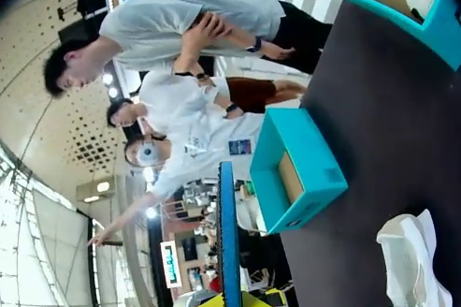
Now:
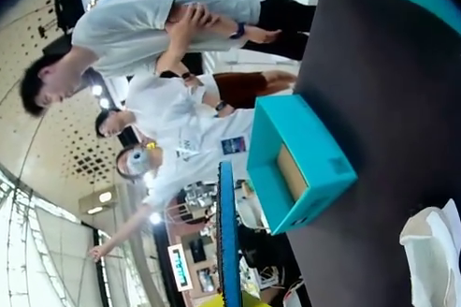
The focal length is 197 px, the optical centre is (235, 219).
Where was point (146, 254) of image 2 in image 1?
[138, 248]
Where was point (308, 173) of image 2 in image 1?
[305, 179]
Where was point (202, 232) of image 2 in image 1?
[196, 231]
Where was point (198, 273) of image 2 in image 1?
[188, 272]
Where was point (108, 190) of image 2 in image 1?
[107, 180]
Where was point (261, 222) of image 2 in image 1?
[256, 224]
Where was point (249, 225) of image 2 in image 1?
[244, 226]
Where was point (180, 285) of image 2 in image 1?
[170, 281]
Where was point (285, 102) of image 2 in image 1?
[291, 114]
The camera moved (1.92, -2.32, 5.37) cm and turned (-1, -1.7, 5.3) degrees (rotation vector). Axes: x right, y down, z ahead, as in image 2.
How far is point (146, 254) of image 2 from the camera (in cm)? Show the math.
Same point in image 1: (138, 248)
Lens distortion: too large to triangulate
Depth by eye: about 683.1 cm
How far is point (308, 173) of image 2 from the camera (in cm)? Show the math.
Same point in image 1: (305, 179)
Lens distortion: small
Without the rotation = (305, 179) rotated by (1, 1.7, -5.3) degrees = (308, 168)
Shift in y = 168 - 173 = -5 px, too small to triangulate
Depth by eye: about 37.2 cm
